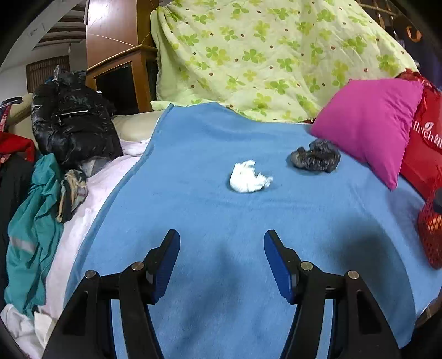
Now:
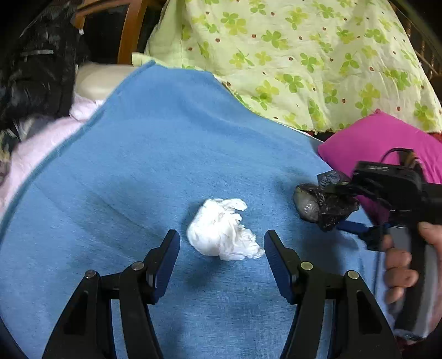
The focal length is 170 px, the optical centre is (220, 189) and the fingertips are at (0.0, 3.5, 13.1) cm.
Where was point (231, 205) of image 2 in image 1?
[247, 164]
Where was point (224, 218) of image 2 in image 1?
[245, 171]
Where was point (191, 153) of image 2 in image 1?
[221, 154]
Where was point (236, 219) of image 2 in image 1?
[252, 170]
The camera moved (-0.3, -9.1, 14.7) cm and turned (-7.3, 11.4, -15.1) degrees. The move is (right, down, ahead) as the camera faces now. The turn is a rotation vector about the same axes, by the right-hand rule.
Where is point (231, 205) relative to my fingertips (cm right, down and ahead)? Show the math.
Same point in image 1: (247, 164)
Lens distortion: small
Without the rotation = (247, 164) rotated by (7.3, -11.4, 15.1) degrees = (222, 146)
Parallax in y = 146 - 205 = -59 px
Pixels from centre = 146 - 189 = -43 px
Depth = (focal length × move down - pixels from centre × move ahead) / parallax = (170 × (-9.1) - (-43) × 14.7) / (-59) = (-1547 - (-632.1)) / (-59) = -914.9 / (-59) = 15.5 cm
Right of the camera = (x - centre x) × depth / focal length = (231 - 220) × 15.5 / 170 = 1.0 cm
Down from the camera = (y - centre y) × depth / focal length = (205 - 189) × 15.5 / 170 = 1.5 cm
From the fingertips = (right, down, depth) - fingertips = (1.0, 1.5, 15.5) - (0.0, 3.5, 13.1) = (1.0, -2.0, 2.4) cm
Between the fingers? no
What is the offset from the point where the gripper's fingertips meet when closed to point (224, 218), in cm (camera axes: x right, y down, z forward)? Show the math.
Same point in image 1: (245, 171)
Lens distortion: small
Without the rotation = (245, 171) rotated by (7.3, -11.4, 15.1) degrees = (218, 152)
Parallax in y = 152 - 218 = -66 px
Pixels from centre = 152 - 189 = -37 px
Depth = (focal length × move down - pixels from centre × move ahead) / parallax = (170 × (-9.1) - (-37) × 14.7) / (-66) = (-1547 - (-543.9)) / (-66) = -1003.1 / (-66) = 15.2 cm
Right of the camera = (x - centre x) × depth / focal length = (224 - 220) × 15.2 / 170 = 0.4 cm
Down from the camera = (y - centre y) × depth / focal length = (218 - 189) × 15.2 / 170 = 2.6 cm
From the fingertips = (right, down, depth) - fingertips = (0.4, 2.6, 15.2) - (0.0, 3.5, 13.1) = (0.4, -0.9, 2.1) cm
Between the fingers? no
